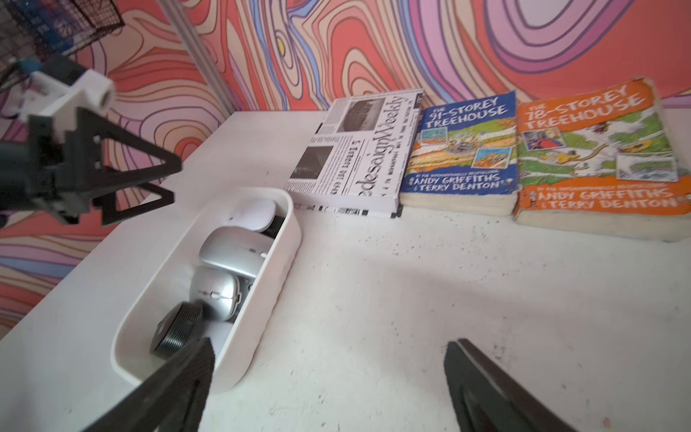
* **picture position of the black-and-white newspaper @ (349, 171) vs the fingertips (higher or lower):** higher
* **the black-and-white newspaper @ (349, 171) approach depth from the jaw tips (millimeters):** 290
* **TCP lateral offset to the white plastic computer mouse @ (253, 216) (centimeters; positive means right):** -12.2
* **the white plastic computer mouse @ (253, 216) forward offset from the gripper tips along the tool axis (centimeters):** 25.7
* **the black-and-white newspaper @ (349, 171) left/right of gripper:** right
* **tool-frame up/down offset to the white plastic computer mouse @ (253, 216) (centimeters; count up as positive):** -7.4
